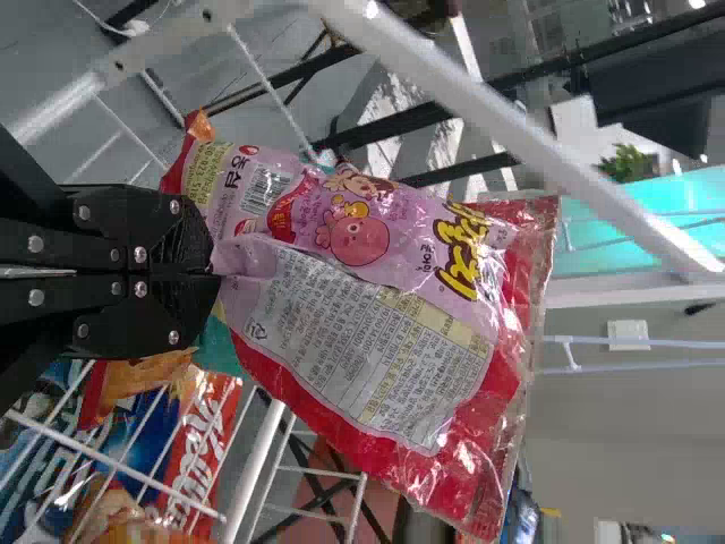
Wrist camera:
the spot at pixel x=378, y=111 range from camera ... 2827 millimeters
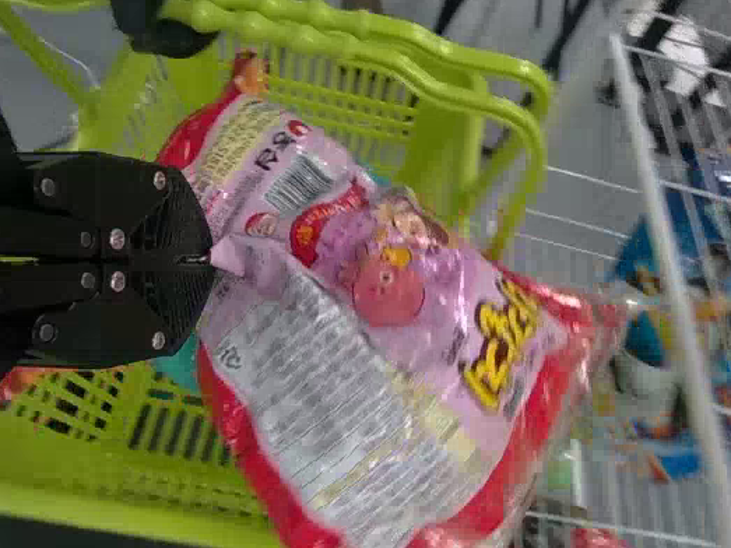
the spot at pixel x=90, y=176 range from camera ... 124 millimeters
